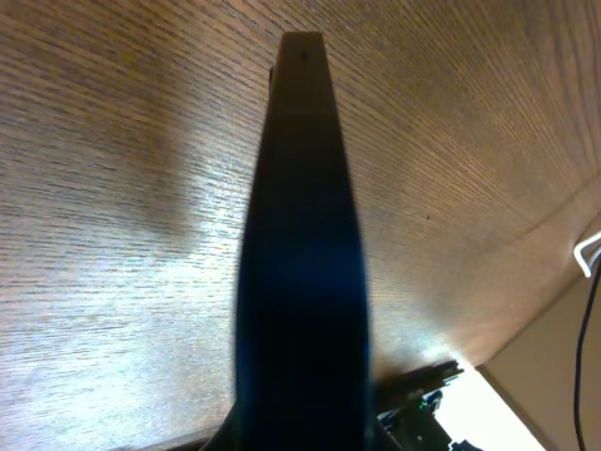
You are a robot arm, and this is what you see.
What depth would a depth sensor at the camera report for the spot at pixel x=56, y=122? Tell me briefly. 99 mm from the camera.
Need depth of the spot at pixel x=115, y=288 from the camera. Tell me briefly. About 146 mm.
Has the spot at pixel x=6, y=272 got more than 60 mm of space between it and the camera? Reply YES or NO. YES
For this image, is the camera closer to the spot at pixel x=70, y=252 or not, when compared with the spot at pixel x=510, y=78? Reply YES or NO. YES
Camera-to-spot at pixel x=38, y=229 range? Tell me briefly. Roughly 115 mm.
